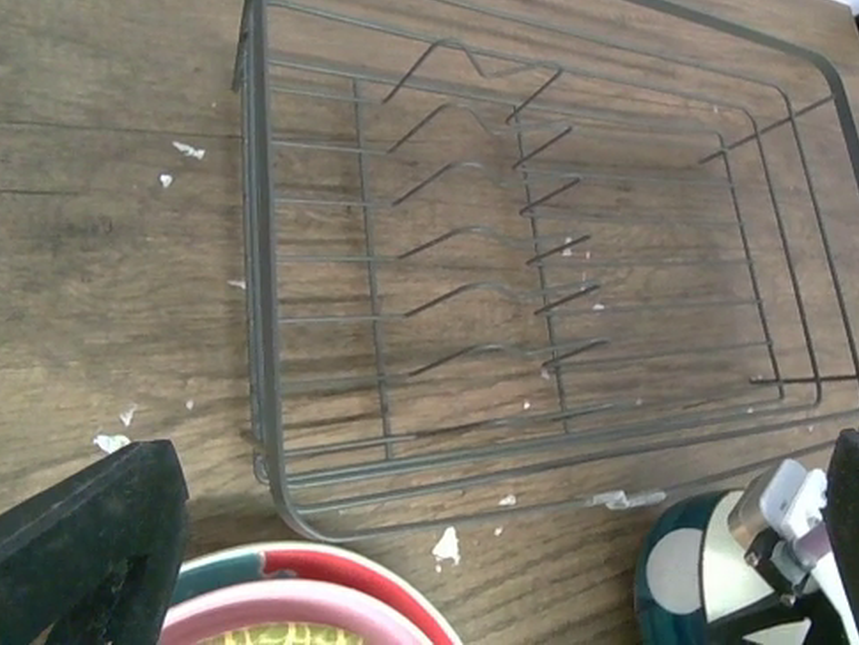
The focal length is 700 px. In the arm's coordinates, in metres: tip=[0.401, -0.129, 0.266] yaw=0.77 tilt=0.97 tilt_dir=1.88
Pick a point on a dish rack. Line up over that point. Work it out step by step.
Dish rack: at (555, 197)
Going straight down, the gripper lands at: (181, 503)
Error right in the picture ≈ 0.201 m
Error up in the picture ≈ 0.191 m
Picture right, in the arm's axes = (cos(yaw), sin(yaw)) = (cos(0.77), sin(0.77)) = (0.718, 0.696)
Picture up, in the arm's axes = (-sin(yaw), cos(yaw)) = (-0.696, 0.718)
Move = error right * picture right + error up * picture up = 0.201 * (0.718, 0.696) + 0.191 * (-0.696, 0.718) = (0.011, 0.277) m
Goal = tip + move = (0.401, -0.129) + (0.011, 0.277) = (0.412, 0.148) m
Distance to move = sqrt(0.011^2 + 0.277^2) = 0.277 m
Lined up already (within 0.02 m)? 0.277 >= 0.02, so no
